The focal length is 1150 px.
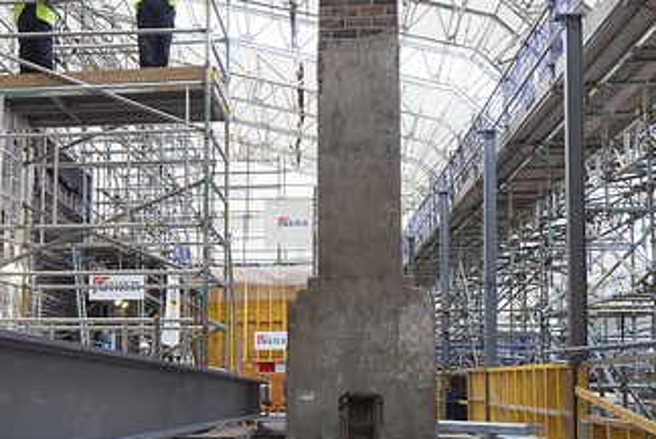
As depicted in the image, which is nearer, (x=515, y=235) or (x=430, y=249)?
(x=515, y=235)

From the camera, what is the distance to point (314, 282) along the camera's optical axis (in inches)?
451

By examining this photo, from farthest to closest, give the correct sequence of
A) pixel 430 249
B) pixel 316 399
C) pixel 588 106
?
pixel 430 249 > pixel 588 106 > pixel 316 399

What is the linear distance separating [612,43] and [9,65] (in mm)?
12999

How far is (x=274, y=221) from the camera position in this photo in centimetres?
3415

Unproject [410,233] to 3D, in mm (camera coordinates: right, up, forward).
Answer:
(2406, -411, 34337)

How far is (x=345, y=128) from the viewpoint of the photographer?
38.0 feet

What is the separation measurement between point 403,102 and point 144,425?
96.1 feet

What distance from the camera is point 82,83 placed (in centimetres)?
1080

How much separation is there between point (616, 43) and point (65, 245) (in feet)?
23.8

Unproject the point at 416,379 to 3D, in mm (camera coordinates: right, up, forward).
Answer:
(842, -1544, 11278)

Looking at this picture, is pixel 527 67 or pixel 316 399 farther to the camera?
pixel 527 67

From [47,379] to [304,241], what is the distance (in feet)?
104

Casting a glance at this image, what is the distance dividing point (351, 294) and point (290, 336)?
731 mm

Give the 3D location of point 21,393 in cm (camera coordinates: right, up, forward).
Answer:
(-100, -57, 370)

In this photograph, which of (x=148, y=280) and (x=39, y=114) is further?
(x=148, y=280)

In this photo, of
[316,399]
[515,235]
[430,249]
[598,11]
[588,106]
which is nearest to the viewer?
[316,399]

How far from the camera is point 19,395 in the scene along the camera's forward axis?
3.68 meters

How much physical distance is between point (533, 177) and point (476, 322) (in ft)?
24.1

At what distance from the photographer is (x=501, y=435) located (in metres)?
13.3

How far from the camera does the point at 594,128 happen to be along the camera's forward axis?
1893 cm

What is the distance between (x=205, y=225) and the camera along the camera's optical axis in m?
10.2

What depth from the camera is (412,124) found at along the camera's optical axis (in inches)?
1446
